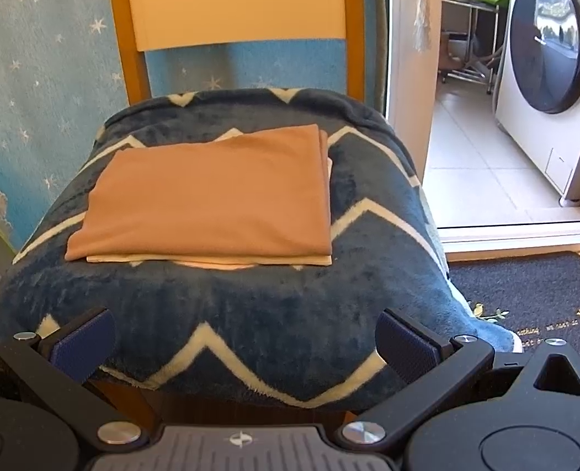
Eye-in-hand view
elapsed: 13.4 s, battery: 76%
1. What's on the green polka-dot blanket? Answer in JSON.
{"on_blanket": "folded orange-brown cloth", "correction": "the blanket is dark blue with cream zigzags, not green with polka dots"}
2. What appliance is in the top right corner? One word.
Washer
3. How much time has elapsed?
13.4 seconds
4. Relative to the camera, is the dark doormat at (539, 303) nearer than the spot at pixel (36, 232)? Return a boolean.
False
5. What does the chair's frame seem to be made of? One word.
Wood
